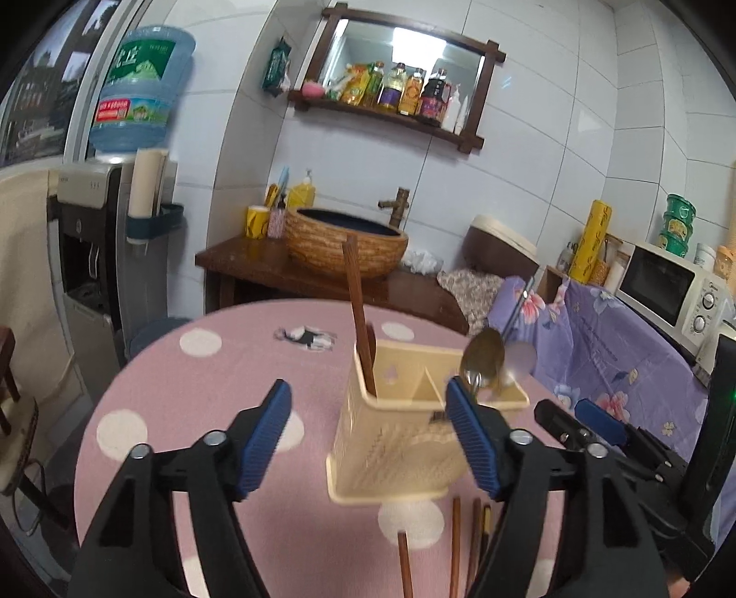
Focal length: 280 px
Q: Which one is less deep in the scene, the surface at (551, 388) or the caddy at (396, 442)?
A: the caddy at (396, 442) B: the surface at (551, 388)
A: A
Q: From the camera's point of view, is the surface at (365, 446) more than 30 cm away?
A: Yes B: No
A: B
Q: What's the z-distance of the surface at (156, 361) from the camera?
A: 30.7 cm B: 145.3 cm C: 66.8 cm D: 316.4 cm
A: A
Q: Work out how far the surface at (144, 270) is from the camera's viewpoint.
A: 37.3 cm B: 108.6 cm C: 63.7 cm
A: C
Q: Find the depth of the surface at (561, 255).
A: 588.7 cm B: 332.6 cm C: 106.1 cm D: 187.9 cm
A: C
